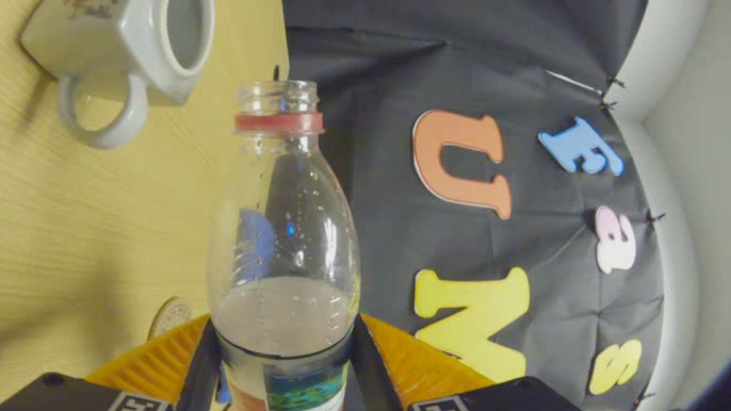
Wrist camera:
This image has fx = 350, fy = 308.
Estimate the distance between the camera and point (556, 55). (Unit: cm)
115.4
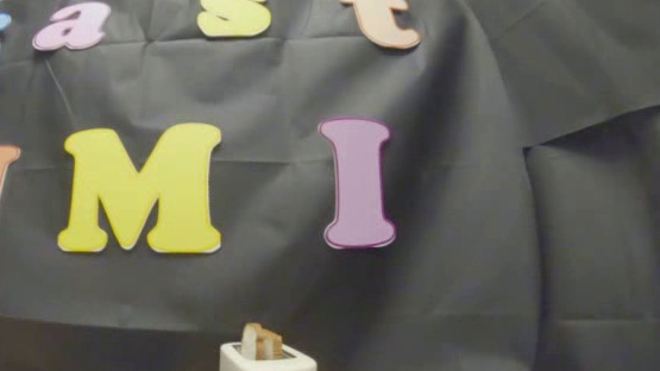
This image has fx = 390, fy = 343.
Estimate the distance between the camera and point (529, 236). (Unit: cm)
78.3
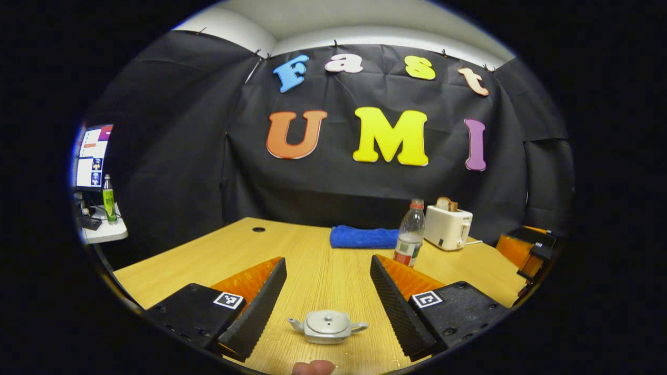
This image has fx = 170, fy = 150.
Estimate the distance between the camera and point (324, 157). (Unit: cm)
73.0
